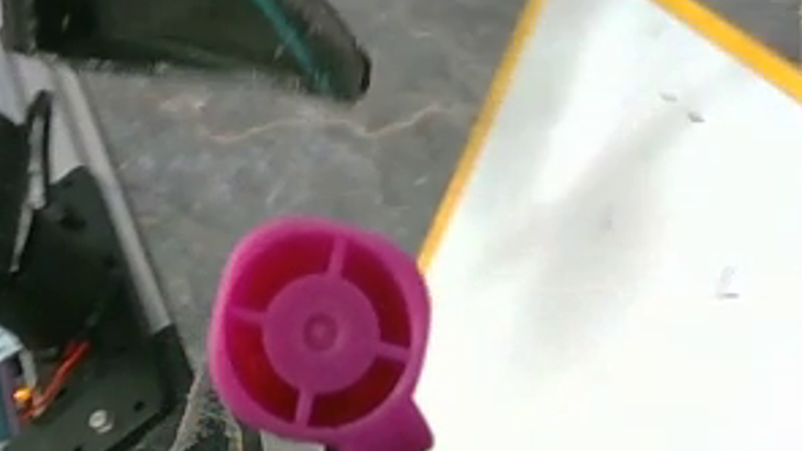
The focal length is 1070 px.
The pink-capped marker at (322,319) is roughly 0.7 inches across.
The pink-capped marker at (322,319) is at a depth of 3.3 inches.
